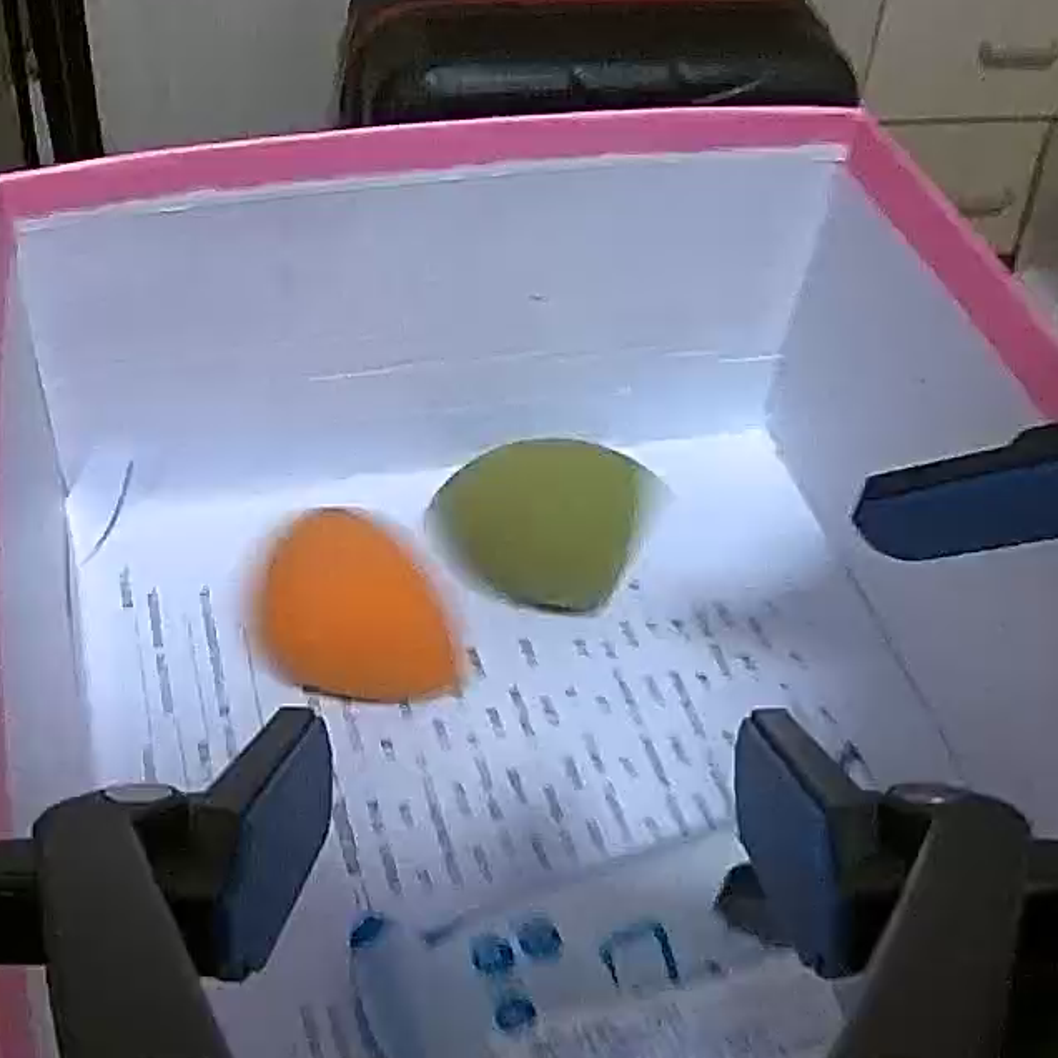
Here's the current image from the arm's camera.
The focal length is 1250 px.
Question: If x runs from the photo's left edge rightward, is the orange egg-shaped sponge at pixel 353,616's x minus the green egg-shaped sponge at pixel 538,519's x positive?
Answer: No.

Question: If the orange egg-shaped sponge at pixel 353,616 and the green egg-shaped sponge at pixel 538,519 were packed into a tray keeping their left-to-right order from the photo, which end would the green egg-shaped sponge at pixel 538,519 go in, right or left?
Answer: Right.

